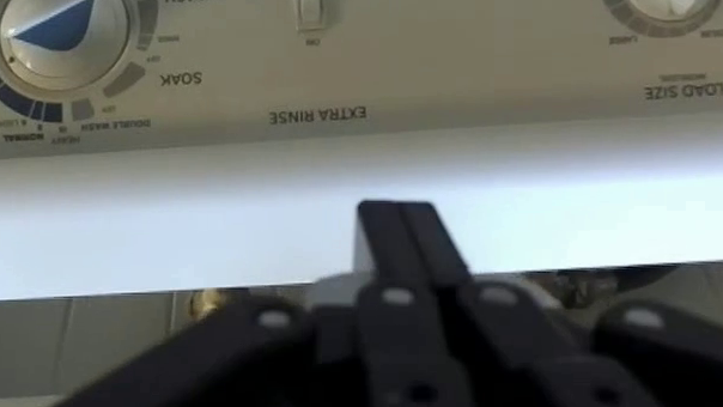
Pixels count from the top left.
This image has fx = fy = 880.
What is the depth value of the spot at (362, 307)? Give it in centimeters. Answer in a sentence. Relative to the camera, the spot at (362, 307) sits at a depth of 12.7 cm.
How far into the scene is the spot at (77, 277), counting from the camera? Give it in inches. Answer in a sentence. The camera sees the spot at (77, 277) at a depth of 16.0 in.
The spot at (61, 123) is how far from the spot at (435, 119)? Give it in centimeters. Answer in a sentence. distance from the spot at (435, 119) to the spot at (61, 123) is roughly 17.0 cm
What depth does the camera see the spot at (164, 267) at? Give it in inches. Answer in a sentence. From the viewpoint of this photo, the spot at (164, 267) is 16.0 in away.
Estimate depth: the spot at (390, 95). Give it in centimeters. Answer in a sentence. Relative to the camera, the spot at (390, 95) sits at a depth of 40.4 cm.
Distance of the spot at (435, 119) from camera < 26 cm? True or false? False.
